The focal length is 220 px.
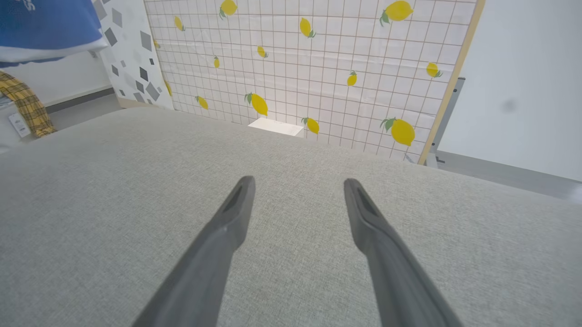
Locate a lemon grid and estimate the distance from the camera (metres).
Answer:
(309, 63), 0.795 metres

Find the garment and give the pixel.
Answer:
[45, 27]

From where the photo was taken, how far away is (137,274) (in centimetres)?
18.2

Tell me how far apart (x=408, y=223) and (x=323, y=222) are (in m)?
0.087

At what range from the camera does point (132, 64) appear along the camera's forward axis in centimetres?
118.6

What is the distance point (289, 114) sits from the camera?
936mm

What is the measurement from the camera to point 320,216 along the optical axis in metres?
0.235

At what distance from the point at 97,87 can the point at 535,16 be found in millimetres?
2361

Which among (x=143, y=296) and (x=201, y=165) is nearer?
(x=143, y=296)

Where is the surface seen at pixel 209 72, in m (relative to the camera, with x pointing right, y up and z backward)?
(-0.369, 0.405, -1.006)

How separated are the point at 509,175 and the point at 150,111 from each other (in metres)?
1.219

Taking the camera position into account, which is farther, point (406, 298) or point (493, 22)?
point (493, 22)

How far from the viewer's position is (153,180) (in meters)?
0.281

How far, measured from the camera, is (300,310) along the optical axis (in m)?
0.162

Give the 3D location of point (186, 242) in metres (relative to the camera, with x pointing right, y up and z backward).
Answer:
(-0.097, -0.074, -0.207)

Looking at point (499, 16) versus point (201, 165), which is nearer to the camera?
point (201, 165)

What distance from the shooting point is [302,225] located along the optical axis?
22.5 cm

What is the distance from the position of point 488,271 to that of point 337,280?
0.429 feet

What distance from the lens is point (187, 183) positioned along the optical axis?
27.6 centimetres
